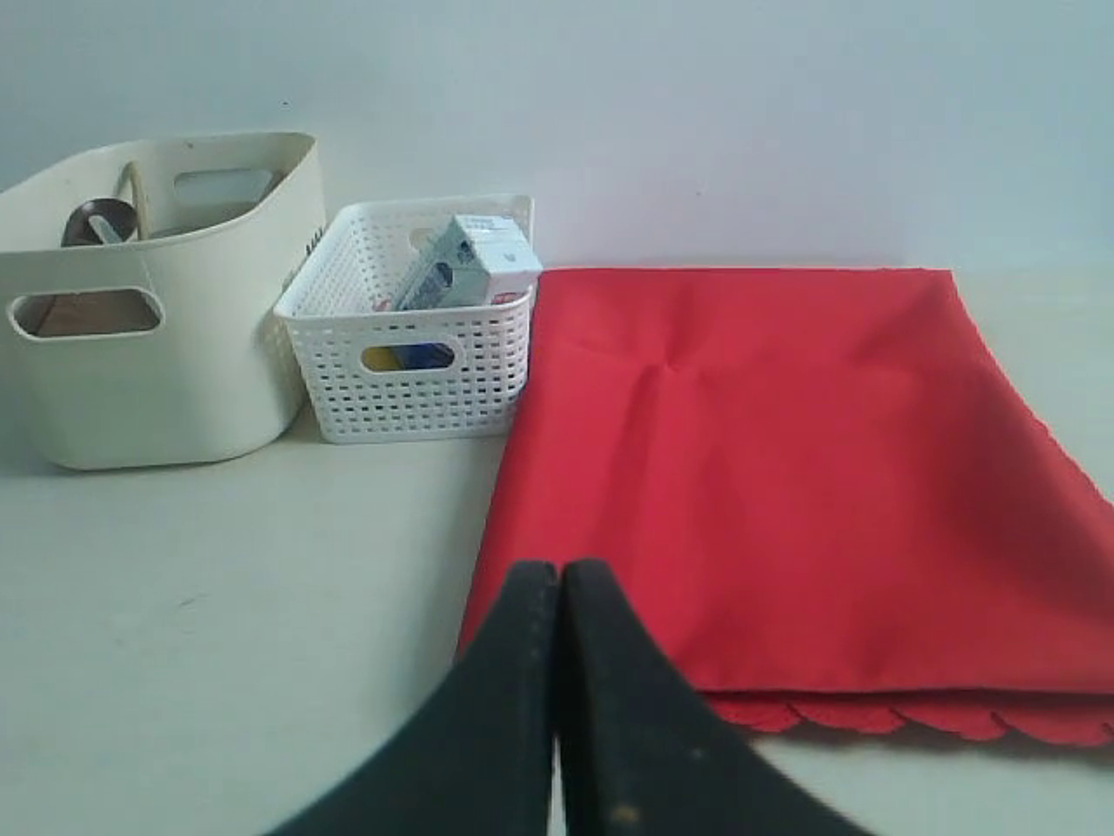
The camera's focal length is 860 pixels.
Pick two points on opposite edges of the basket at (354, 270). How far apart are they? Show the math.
Actual span ≈ 13.5 cm
Edges: (288, 326), (530, 313)
Span in pixels = √((530 - 288)² + (326 - 313)²) = 242 px
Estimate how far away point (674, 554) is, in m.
0.406
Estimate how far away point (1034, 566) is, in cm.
36.9
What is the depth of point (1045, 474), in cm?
41.0
